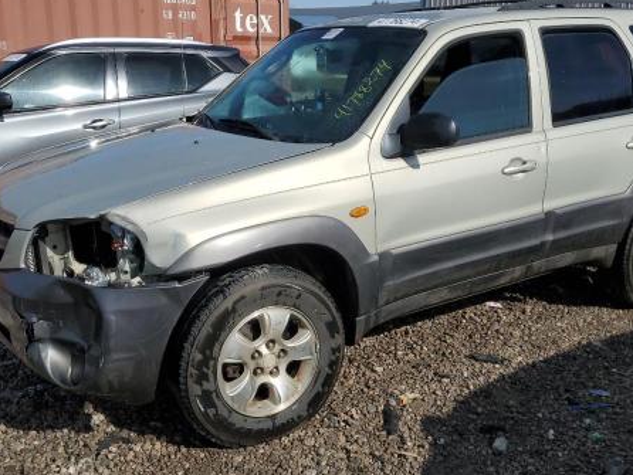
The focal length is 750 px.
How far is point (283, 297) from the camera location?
10.2ft

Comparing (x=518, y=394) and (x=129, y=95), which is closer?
(x=518, y=394)

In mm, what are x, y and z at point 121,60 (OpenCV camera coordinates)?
(-1662, -1516, 6515)

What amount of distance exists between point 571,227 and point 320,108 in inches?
62.2

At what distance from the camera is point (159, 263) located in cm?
284

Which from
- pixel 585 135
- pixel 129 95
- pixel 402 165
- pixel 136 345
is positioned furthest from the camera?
pixel 129 95

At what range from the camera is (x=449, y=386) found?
12.2ft

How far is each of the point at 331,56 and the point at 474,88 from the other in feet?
2.58

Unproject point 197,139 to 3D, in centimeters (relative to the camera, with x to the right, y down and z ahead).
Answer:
(-57, -48, 368)

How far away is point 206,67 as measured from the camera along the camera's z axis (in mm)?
6902

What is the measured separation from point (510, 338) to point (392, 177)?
1.46 m

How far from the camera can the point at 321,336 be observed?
3253mm

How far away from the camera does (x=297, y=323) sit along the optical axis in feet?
10.5

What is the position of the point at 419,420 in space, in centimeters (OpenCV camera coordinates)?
(47, 84, 343)

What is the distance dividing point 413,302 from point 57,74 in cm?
408

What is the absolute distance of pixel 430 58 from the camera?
357cm

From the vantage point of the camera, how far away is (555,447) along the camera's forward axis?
3185mm

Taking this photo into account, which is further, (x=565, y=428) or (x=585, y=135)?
(x=585, y=135)

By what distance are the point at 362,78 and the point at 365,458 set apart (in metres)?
1.77

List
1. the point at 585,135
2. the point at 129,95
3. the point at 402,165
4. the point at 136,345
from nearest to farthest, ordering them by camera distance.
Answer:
the point at 136,345, the point at 402,165, the point at 585,135, the point at 129,95

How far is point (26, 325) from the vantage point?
300cm

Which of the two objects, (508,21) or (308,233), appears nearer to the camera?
(308,233)

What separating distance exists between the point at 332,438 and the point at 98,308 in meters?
1.18
